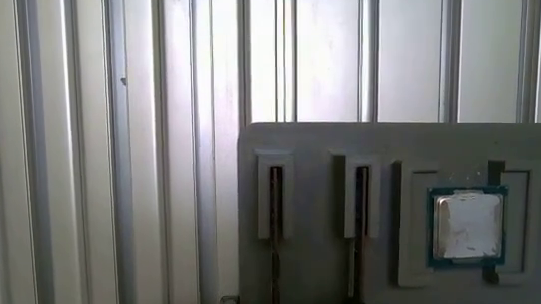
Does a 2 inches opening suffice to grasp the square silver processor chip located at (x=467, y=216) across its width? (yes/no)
Yes.
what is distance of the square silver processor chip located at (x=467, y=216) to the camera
I'd estimate 17.6 centimeters.
